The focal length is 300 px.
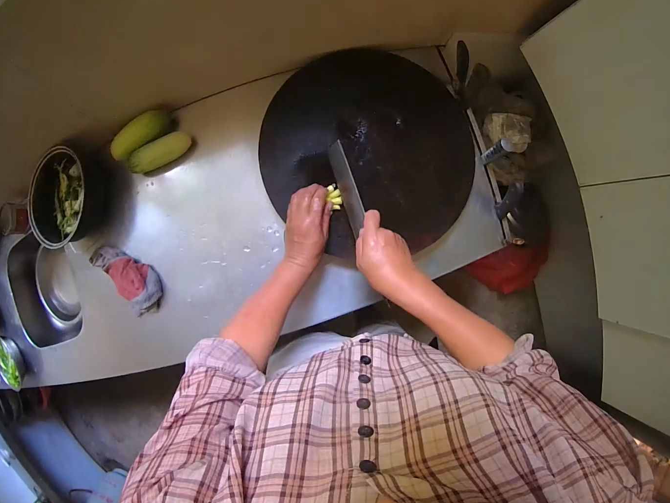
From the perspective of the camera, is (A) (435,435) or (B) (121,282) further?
(B) (121,282)

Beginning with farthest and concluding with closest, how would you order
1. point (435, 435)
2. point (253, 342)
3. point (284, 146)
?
point (284, 146) → point (253, 342) → point (435, 435)

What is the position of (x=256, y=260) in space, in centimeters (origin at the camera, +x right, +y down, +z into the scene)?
(-15.3, 1.9, 57.4)

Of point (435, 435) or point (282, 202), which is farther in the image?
point (282, 202)

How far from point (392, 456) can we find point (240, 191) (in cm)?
51.7

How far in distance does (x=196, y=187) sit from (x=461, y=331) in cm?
53.5

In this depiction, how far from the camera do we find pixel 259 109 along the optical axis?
1.891 ft

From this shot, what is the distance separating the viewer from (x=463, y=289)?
63.19 inches

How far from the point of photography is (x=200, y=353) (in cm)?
33.0

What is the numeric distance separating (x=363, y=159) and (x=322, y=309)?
311 millimetres

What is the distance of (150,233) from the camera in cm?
55.1

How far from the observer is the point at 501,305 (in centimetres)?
158.3

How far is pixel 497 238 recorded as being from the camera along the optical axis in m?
0.642

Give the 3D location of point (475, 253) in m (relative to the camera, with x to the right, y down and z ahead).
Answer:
(0.324, 0.008, 0.648)

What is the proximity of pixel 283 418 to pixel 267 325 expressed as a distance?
20.8 centimetres

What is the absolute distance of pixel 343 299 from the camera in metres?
0.608

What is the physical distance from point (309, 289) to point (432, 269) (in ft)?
0.888

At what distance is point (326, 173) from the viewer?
53.6 cm

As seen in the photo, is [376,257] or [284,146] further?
[284,146]

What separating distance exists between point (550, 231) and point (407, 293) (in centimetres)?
112.5

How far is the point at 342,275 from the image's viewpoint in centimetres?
59.5

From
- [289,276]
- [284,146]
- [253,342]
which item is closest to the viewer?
[253,342]

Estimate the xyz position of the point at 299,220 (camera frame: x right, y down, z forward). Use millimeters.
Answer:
(-57, -50, 488)
